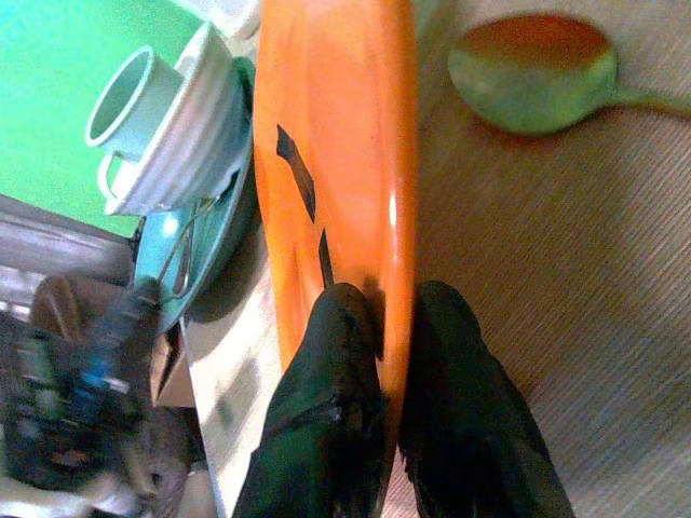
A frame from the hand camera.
Say whether the spot at column 611, row 260 is located less than 7cm from the camera that shot this.
A: No
B: Yes
A
Say whether the spot at column 385, row 38 is located less than 3cm from the camera that shot this.
A: No
B: Yes
A
Say whether the spot at column 159, row 175 is located less than 13cm from the camera that shot this.
A: No
B: Yes
A
Say whether the spot at column 557, row 271 is located less than 30cm from the camera that shot this.
A: Yes
B: No
A
